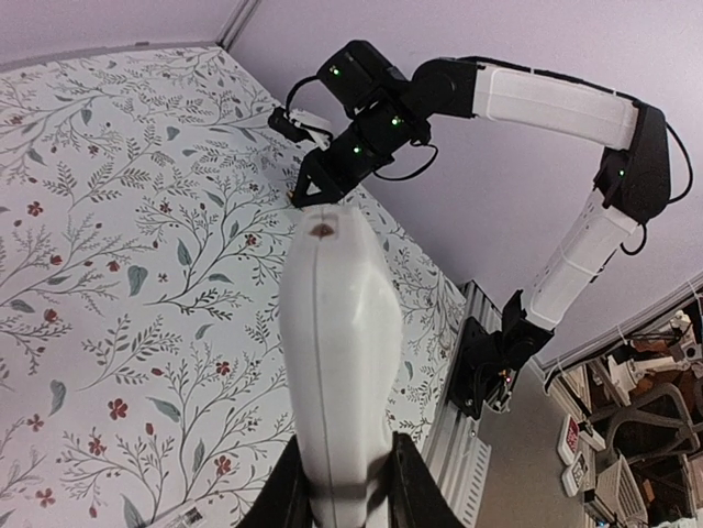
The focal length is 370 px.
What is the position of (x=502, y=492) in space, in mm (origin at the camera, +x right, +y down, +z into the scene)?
(226, 344, 446)

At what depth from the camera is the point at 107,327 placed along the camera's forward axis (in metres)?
0.264

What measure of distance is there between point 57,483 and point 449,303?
607mm

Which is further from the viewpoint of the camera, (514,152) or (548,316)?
(514,152)

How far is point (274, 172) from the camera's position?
0.525 metres

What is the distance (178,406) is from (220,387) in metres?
0.044

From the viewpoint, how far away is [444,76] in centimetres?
32.6

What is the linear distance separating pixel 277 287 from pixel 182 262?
110 mm

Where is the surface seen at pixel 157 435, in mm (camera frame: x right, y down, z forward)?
(-149, 138, 244)

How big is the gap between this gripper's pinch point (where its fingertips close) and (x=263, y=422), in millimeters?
249

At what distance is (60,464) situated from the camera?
7.17 inches

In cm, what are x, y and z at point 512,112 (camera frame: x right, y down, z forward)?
(16.4, -14.5, 33.1)

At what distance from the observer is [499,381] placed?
54.9 centimetres

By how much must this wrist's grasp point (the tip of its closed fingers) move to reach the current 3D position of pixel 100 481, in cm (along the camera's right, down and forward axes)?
(-17.8, 10.7, 10.2)

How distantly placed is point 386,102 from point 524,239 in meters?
0.433

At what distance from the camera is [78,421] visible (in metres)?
0.209

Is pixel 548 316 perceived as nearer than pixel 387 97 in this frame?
No

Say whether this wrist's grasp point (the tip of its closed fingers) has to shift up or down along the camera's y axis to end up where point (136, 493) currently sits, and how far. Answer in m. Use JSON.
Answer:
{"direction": "down", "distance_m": 0.119}

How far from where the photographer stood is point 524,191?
62.3cm

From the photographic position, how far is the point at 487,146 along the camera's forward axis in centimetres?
61.6

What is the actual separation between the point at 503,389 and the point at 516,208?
32.6 centimetres

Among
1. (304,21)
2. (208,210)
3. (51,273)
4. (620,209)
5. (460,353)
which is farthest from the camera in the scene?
(304,21)

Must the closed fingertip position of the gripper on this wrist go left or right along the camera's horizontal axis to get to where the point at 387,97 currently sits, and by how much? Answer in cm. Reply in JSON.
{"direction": "right", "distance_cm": 4.1}

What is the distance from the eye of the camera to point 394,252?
613mm

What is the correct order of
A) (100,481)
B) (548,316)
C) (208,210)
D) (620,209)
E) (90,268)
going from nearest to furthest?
(100,481)
(90,268)
(620,209)
(208,210)
(548,316)

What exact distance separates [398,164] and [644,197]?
46.6 centimetres

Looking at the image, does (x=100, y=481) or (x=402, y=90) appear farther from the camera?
(x=402, y=90)
